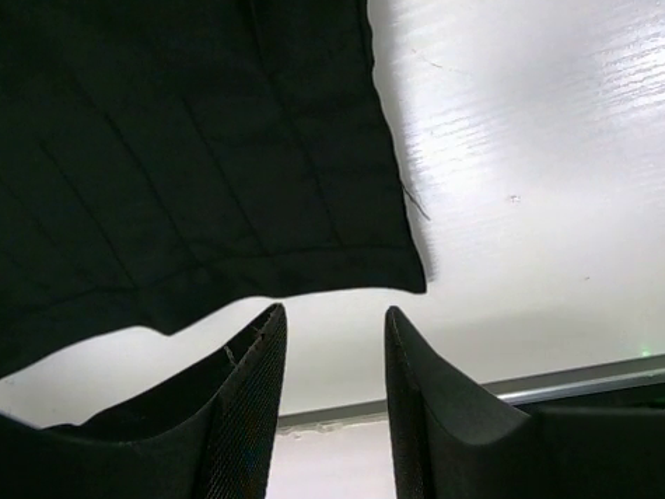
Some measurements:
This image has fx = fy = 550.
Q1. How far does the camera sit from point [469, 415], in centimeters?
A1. roughly 7.7 cm

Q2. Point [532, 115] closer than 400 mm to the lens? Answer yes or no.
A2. yes

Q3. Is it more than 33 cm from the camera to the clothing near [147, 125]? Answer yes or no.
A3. no

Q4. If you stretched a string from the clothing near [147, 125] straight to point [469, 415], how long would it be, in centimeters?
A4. roughly 22.4 cm

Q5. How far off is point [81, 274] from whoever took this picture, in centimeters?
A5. roughly 33.1 cm

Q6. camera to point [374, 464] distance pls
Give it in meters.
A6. roughly 0.388 m

